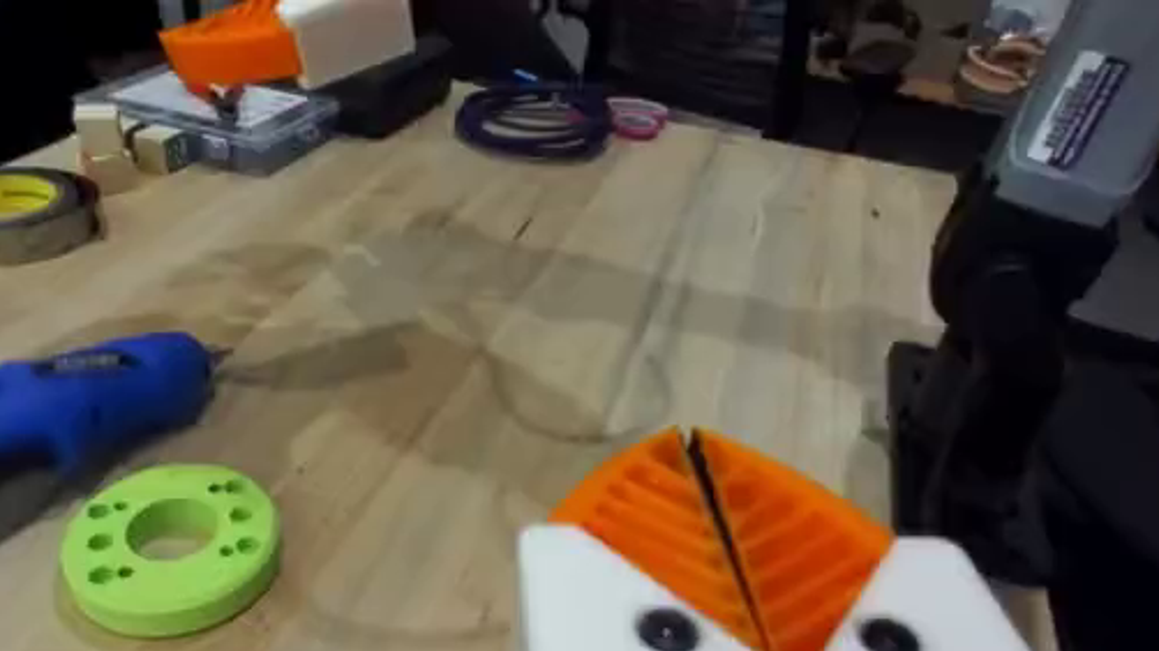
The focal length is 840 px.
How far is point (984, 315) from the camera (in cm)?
36.9
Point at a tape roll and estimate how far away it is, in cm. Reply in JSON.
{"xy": [1, 218], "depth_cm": 55.0}
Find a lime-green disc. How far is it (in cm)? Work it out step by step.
Position in the image: (151, 599)
Edges: (63, 551), (275, 551)
Apparent span = 275 - 63 = 212 px
Actual span ≈ 8.5 cm
Depth = focal length · actual span / apparent span = 840 · 8.5 / 212 = 33.7 cm
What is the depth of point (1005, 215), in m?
0.360
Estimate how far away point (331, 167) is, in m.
0.738
